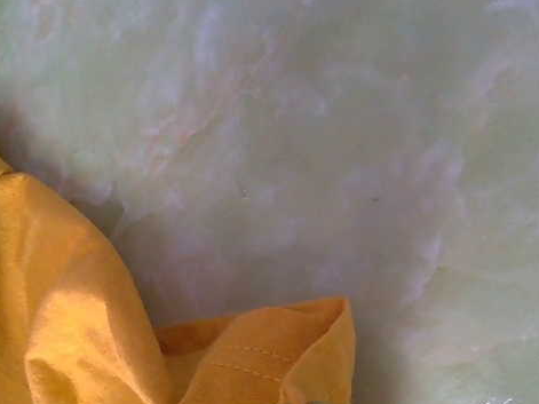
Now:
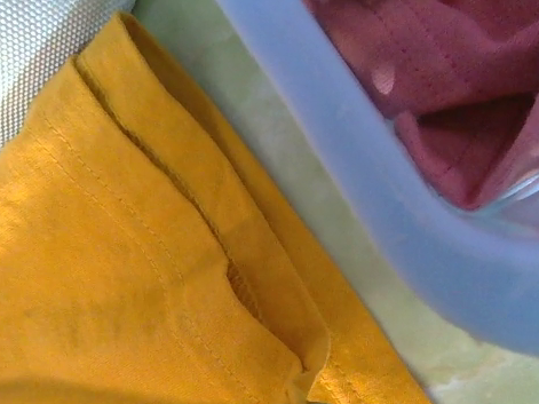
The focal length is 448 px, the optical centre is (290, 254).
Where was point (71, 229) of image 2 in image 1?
out of view
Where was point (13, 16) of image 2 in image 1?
out of view
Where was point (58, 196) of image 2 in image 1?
out of view
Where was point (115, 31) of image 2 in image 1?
out of view
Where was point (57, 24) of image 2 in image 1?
out of view
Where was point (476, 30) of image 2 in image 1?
out of view
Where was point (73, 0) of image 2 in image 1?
out of view
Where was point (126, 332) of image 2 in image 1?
out of view
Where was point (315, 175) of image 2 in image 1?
out of view
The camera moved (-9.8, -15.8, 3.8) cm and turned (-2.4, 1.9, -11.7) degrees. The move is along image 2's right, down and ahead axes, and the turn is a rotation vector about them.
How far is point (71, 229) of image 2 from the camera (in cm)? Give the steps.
In image 1: out of view, so can't triangulate
Estimated depth ≈ 12.9 cm
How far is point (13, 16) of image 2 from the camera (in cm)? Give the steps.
In image 1: out of view, so can't triangulate
Estimated depth ≈ 10.7 cm
